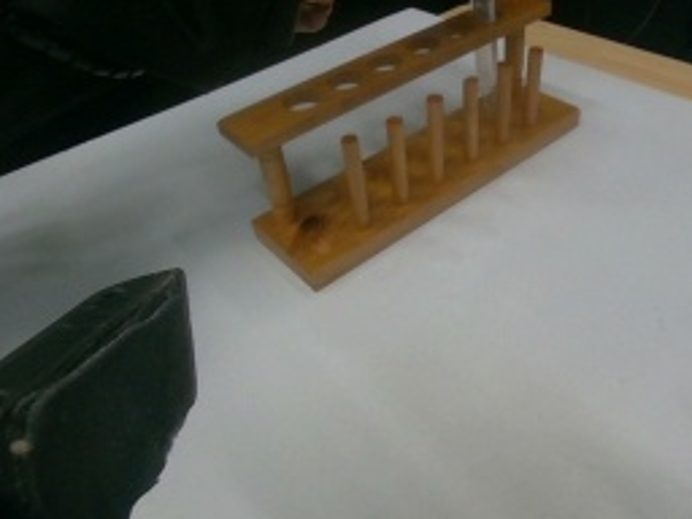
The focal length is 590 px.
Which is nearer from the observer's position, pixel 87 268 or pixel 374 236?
pixel 374 236

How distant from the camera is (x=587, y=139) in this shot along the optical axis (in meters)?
0.406

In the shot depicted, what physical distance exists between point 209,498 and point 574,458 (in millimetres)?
154

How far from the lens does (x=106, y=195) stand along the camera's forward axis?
0.442 meters

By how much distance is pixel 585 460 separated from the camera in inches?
9.30

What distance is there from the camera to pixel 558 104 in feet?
1.368

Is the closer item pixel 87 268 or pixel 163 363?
pixel 163 363

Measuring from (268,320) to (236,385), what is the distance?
4.3cm

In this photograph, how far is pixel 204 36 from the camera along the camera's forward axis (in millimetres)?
315

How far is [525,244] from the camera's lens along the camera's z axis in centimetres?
33.8

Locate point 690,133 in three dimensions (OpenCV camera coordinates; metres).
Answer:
(0.247, -0.090, 0.393)

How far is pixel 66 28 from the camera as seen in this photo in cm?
29.4

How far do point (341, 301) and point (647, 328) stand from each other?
0.161 m

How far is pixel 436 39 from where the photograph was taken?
1.188 ft

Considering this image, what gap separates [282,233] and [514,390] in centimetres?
16.4

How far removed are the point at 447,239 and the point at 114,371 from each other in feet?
0.969

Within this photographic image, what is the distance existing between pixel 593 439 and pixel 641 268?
0.373 ft

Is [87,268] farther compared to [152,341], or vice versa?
[87,268]

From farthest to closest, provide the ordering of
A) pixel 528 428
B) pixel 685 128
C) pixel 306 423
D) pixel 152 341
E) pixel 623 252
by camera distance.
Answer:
pixel 685 128 → pixel 623 252 → pixel 306 423 → pixel 528 428 → pixel 152 341

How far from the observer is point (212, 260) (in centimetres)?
37.2

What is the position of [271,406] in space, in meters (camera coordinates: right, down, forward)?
(-0.034, 0.070, 0.285)

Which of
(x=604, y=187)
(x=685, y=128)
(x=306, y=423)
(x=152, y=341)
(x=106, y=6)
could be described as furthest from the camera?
(x=685, y=128)

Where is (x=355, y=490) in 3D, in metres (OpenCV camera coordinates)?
(0.005, 0.096, 0.246)
